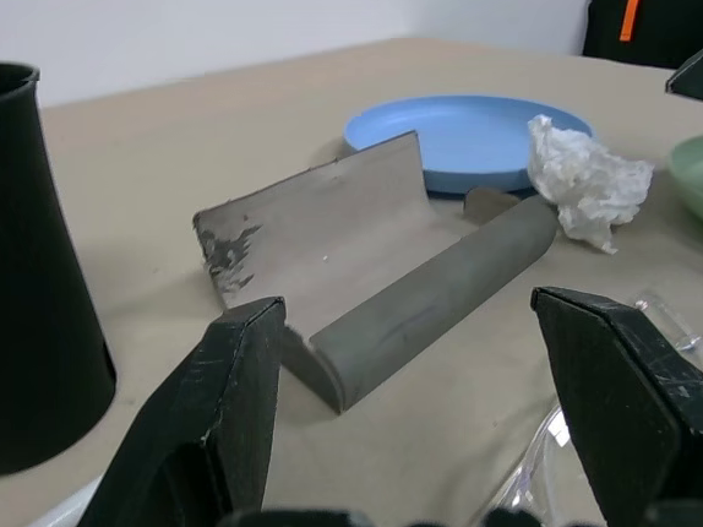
Hey, which is nearer the camera, point 50,277 or point 654,397?
point 654,397
depth from camera for point 20,243
Round it.
approximately 14cm
Does point 691,318 appear closer to the camera than point 409,412 in this picture? Return a boolean.
false
How far off is point 539,278 from whoever took this picture? Round it.
approximately 24cm
I want to know how far point 518,457 is from the camera. Round it.
approximately 16cm
I'd like to know the distance between point 50,277 and point 654,397. Round it.
approximately 16cm
